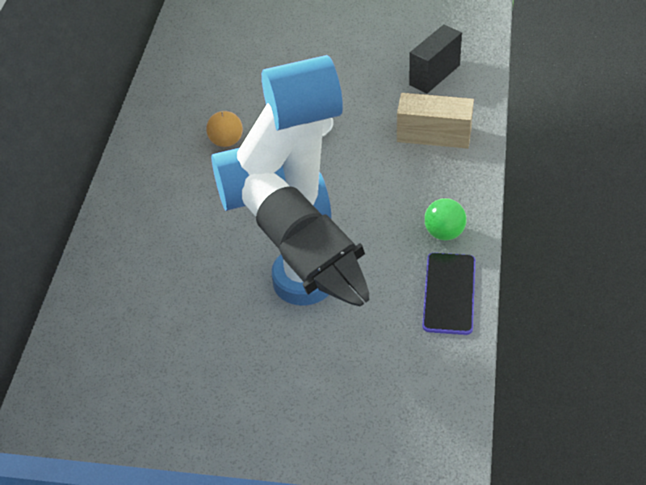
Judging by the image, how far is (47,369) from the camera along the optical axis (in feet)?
5.328

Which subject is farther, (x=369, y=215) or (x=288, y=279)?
(x=369, y=215)

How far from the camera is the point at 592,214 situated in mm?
2778

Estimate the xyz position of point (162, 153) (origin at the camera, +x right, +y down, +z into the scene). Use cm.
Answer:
(-28.3, -15.6, 192.9)

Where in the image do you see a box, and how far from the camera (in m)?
(434,58), 1.965 m

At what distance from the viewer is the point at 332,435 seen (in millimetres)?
1526

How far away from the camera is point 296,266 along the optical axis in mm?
1307

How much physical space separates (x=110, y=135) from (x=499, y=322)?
1.062 m

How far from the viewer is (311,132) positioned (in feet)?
4.478

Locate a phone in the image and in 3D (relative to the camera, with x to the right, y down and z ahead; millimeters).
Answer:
[449,293], at (194, 79, 1677)

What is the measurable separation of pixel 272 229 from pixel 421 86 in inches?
29.77

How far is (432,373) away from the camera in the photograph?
1589mm

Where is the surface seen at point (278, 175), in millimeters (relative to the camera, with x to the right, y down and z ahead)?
(-56, -85, 1394)

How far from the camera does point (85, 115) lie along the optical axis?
189.4 centimetres

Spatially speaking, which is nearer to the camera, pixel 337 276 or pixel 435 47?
pixel 337 276

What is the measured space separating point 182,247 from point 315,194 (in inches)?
13.28

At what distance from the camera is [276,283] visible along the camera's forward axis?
167.5 cm

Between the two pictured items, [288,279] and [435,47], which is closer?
[288,279]

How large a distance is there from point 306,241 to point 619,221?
1.632m
